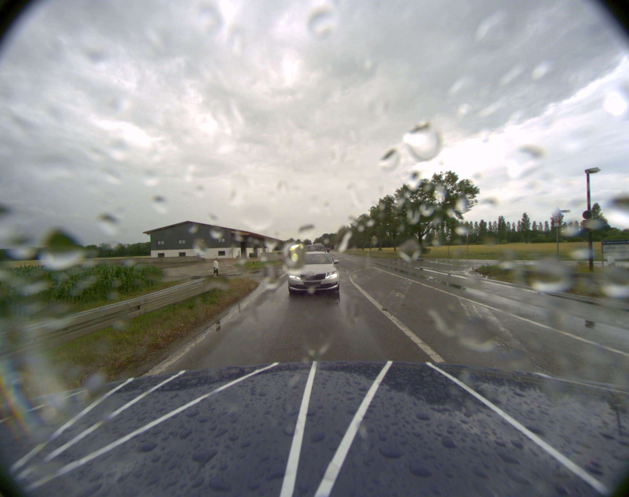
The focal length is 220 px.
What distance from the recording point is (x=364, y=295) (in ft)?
24.8

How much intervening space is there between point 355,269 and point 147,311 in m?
13.6

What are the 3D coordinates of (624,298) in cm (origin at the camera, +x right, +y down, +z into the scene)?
(887, 136, 634)

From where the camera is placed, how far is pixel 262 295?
8.22 meters

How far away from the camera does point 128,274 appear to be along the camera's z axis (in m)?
12.1

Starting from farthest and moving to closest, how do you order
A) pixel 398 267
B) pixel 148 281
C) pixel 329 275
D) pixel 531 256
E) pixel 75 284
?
pixel 531 256, pixel 398 267, pixel 148 281, pixel 75 284, pixel 329 275

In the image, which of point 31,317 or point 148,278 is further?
point 148,278

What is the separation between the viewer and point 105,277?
37.1 ft

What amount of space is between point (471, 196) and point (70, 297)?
42095 millimetres

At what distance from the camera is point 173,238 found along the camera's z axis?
60009mm

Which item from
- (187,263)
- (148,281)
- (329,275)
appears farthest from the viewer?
(187,263)

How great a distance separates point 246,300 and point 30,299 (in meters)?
7.73

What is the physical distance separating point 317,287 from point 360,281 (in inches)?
154

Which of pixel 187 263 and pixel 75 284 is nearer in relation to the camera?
pixel 75 284

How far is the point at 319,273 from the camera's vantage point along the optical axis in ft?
24.0

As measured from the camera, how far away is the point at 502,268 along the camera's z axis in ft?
42.8

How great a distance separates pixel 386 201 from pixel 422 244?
9.25 metres

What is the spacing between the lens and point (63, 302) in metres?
8.89

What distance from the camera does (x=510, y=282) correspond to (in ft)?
30.7

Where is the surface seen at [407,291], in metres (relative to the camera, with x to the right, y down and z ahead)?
(3.28, 1.45, 7.88)

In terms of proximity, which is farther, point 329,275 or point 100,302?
point 100,302

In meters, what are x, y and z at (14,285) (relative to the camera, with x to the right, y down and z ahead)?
(-11.05, 1.28, 8.09)

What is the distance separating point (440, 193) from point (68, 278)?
41.0 metres
